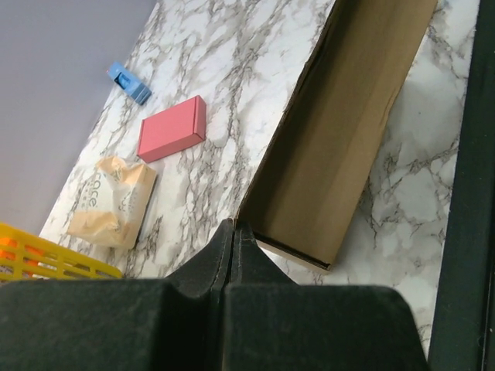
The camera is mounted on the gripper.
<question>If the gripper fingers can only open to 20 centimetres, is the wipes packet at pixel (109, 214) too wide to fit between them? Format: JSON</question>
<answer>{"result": false}</answer>
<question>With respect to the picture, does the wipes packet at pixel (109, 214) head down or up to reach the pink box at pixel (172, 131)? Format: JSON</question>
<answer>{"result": "up"}</answer>
